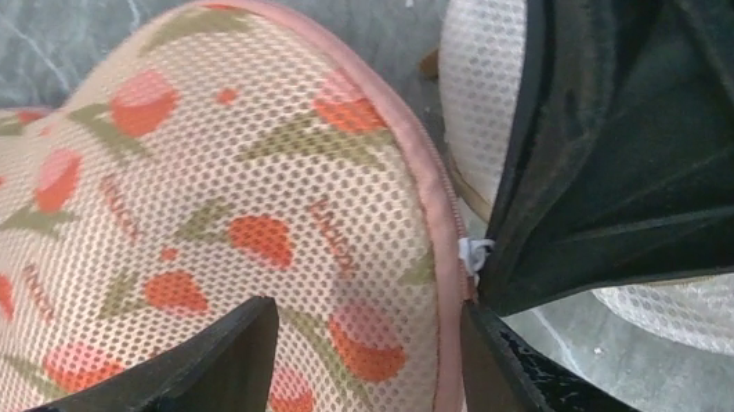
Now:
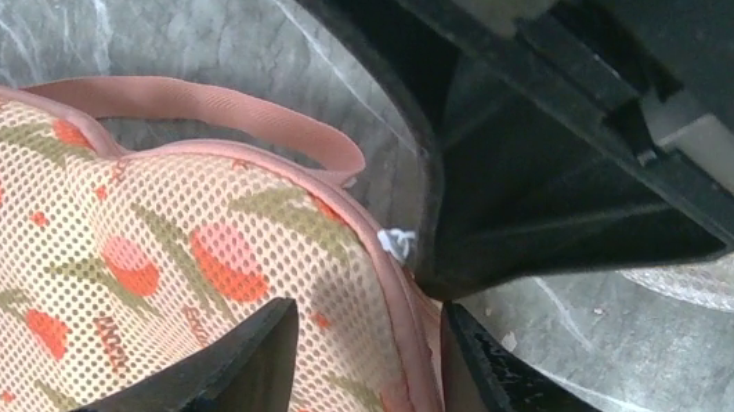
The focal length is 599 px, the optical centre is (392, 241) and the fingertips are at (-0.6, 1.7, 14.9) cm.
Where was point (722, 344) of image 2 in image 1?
[710, 384]
